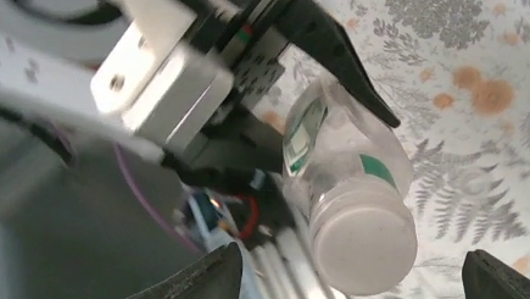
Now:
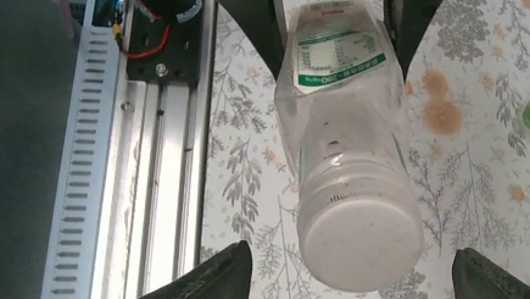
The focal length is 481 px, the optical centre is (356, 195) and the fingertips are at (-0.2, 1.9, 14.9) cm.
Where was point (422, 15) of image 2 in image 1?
[336, 56]
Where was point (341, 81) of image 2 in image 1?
[313, 147]
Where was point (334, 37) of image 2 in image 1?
[301, 121]
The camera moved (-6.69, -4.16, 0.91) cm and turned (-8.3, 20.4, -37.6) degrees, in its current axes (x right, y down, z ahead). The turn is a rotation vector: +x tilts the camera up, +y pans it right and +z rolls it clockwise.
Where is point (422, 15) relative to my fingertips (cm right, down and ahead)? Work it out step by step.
Match in image 1: (336, 56)
Lens distortion: small
Corrected for the turn = (336, 56) rotated by (8.3, -20.4, 37.6) degrees = (288, -66)
Parallax in x = 288 - 422 = -134 px
Pixels from centre = 288 - 356 = -68 px
Depth = (focal length * move right - pixels from centre * move ahead) / parallax = (481 * (-6.69) - (-68) * 0.91) / (-134) = (-3217.89 - (-61.88)) / (-134) = -3156.01 / (-134) = 23.6 cm
Right of the camera = (x - centre x) * depth / focal length = (422 - 356) * 23.6 / 481 = 3.2 cm
Down from the camera = (y - centre y) * depth / focal length = (15 - 195) * 23.6 / 481 = -8.8 cm
Offset = (right, down, depth) - fingertips = (3.2, -8.8, 23.6) - (-0.2, 1.9, 14.9) = (3.4, -10.7, 8.7) cm
Between the fingers? no
